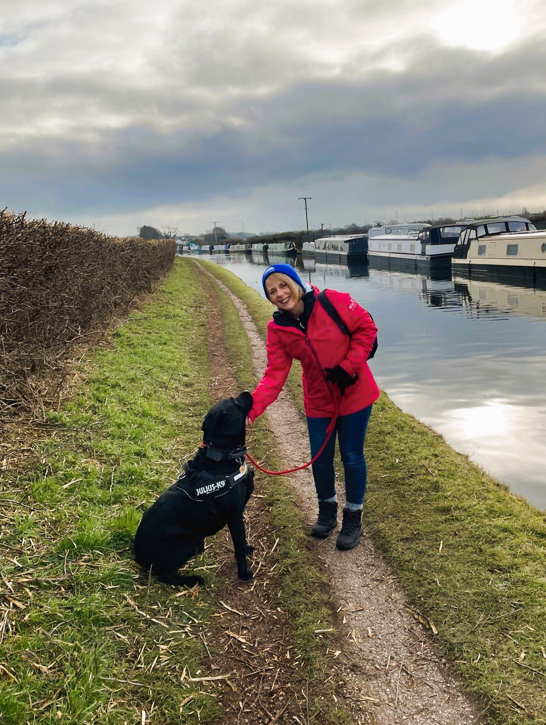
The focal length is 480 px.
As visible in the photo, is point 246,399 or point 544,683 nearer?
point 544,683

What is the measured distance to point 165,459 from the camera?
561 centimetres

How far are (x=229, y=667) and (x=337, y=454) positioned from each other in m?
3.24

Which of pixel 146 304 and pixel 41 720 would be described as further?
pixel 146 304

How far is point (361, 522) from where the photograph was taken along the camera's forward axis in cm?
420

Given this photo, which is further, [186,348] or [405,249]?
[405,249]

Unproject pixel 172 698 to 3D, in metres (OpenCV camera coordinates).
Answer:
(-0.57, 1.89, 2.72)

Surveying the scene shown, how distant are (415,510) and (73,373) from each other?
530 cm

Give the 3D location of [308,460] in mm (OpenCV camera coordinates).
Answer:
(427, 1184, 5820)

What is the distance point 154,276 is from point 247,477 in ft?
59.2

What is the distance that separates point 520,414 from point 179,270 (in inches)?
1197

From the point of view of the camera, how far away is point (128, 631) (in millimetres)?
3064

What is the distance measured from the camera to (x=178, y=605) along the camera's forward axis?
339 centimetres

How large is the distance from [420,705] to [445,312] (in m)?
17.8

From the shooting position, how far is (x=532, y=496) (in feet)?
18.1

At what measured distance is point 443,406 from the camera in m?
8.66

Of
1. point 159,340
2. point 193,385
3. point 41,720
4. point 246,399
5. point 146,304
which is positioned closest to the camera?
point 41,720

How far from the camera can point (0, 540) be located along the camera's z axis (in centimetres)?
350

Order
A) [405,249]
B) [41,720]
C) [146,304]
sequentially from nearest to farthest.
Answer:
[41,720]
[146,304]
[405,249]

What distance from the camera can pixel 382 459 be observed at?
5.69m

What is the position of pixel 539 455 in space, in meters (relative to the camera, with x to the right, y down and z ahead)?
(3.62, 1.26, 6.56)

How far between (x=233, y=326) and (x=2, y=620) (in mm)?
12199

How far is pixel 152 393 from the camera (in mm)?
7738
